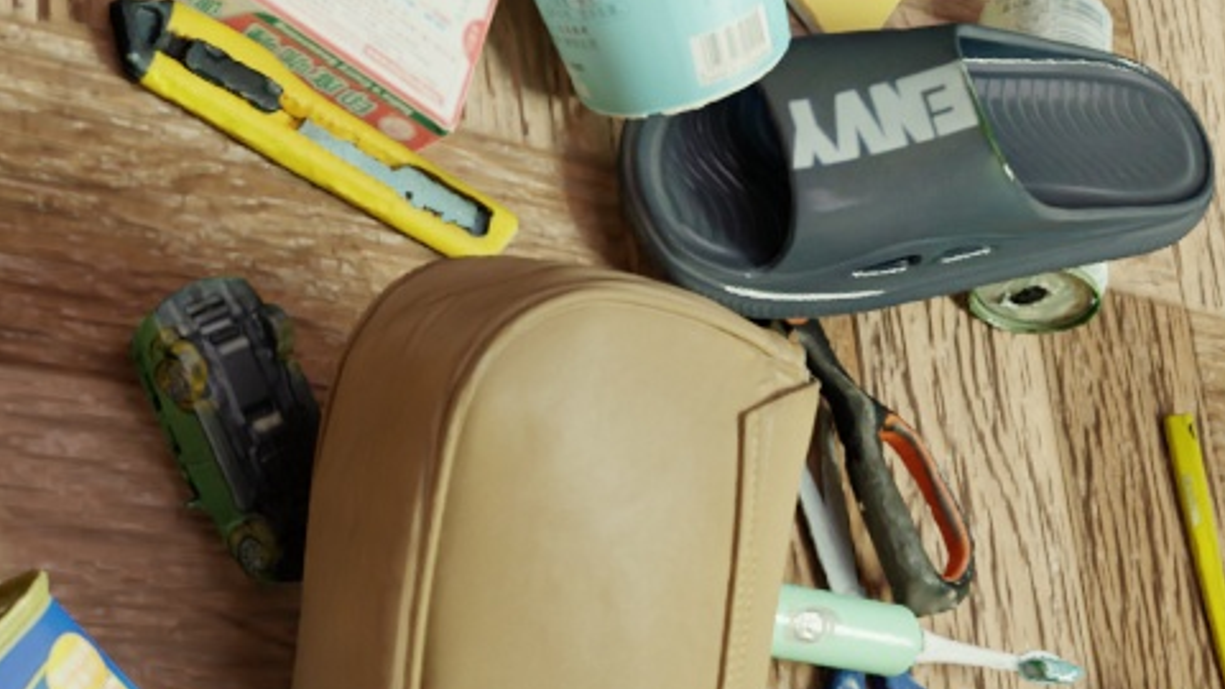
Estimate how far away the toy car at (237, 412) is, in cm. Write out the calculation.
Edge pixels: (173, 292), (297, 579)
Physical size across the view ≈ 9.0 cm
Size in pixels = √((297 − 173)² + (579 − 292)²) = 313 px
Focal length ≈ 2340 px
Distance = focal length × physical size ÷ size in pixels = 2340 × 9.0 ÷ 313 = 67.3 cm
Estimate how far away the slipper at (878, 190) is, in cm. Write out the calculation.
Edge pixels: (629, 216), (1195, 111)
Physical size across the view ≈ 21.5 cm
Size in pixels = √((1195 − 629)² + (216 − 111)²) = 576 px
Distance = focal length × physical size ÷ size in pixels = 2340 × 21.5 ÷ 576 = 87.3 cm
